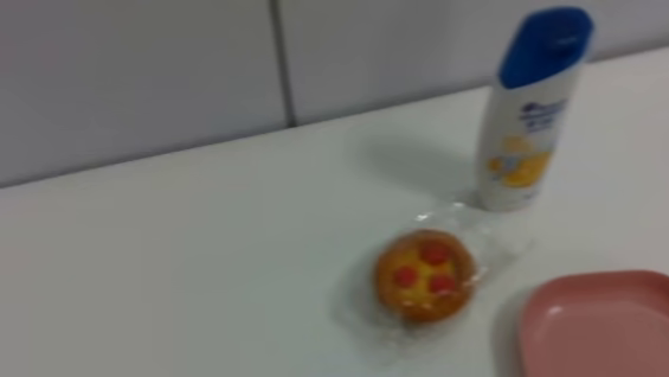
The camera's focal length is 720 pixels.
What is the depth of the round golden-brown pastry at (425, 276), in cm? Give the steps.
Physical size ~ 7.0 cm
Opposite edges: (374, 276), (473, 276)
Size in the image = 473 - 374 = 99 px
Distance = focal length * physical size / size in the image = 720 * 7.0 / 99 = 50.9 cm
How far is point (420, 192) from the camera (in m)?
0.583
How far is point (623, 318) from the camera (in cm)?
51.5
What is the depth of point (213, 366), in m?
0.499
